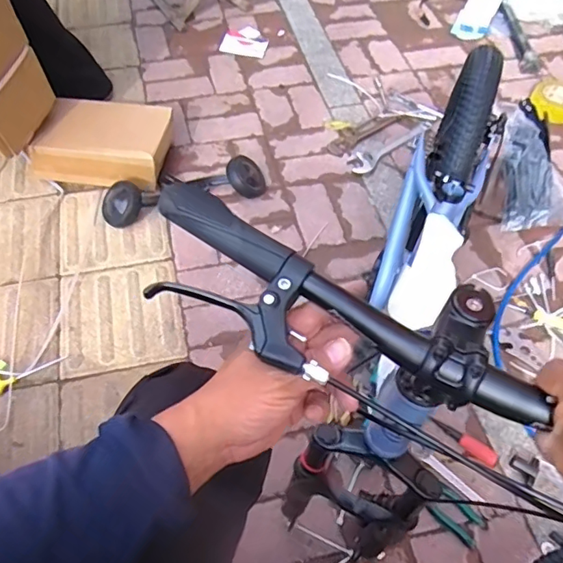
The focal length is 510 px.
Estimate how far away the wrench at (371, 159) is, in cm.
135.0
